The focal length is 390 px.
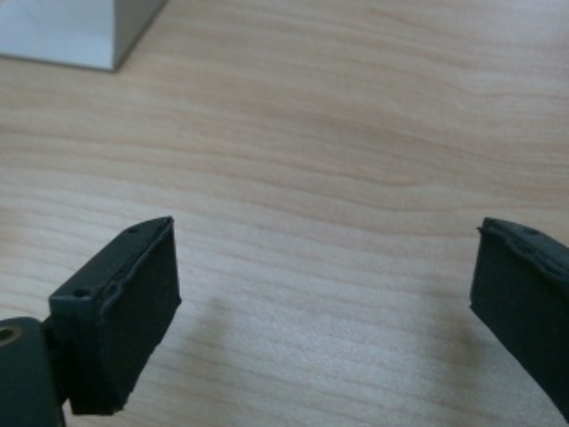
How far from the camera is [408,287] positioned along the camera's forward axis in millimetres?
114

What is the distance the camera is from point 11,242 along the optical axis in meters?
0.130

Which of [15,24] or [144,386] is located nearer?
[144,386]

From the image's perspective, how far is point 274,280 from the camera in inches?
4.65

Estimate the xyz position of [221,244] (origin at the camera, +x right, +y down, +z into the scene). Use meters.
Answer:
(-0.020, 0.010, 0.125)

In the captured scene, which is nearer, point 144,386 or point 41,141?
point 144,386

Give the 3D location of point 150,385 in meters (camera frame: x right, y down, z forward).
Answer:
(-0.037, 0.047, 0.106)

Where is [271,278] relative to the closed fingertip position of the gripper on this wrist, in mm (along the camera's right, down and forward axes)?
(-15, 13, 6)

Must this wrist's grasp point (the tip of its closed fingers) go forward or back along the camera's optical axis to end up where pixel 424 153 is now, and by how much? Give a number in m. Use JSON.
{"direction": "forward", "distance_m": 0.024}

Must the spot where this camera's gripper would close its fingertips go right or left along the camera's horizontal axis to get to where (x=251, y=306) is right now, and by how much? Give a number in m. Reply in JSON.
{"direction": "left", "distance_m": 0.020}

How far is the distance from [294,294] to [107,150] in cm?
9.0

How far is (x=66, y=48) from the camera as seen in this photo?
0.570ft

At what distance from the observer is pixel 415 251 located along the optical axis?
11.9 cm

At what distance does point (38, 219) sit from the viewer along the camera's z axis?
134 millimetres

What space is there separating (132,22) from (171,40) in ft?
0.061

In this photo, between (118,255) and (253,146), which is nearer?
(118,255)

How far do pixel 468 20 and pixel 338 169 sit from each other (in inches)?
3.96

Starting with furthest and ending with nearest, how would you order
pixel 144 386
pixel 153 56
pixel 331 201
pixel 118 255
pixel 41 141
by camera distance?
pixel 153 56, pixel 41 141, pixel 331 201, pixel 144 386, pixel 118 255

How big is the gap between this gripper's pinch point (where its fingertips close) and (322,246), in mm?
11

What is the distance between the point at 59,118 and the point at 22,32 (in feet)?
0.205

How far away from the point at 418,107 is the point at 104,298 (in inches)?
5.06

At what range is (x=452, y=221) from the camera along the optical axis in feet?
0.405

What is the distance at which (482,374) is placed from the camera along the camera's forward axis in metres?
0.101

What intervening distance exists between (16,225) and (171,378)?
0.078 metres

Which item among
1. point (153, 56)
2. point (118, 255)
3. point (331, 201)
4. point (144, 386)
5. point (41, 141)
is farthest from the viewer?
point (153, 56)

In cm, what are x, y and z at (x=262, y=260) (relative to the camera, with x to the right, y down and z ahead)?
(-0.7, 1.5, 12.1)

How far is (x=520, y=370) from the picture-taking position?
101mm
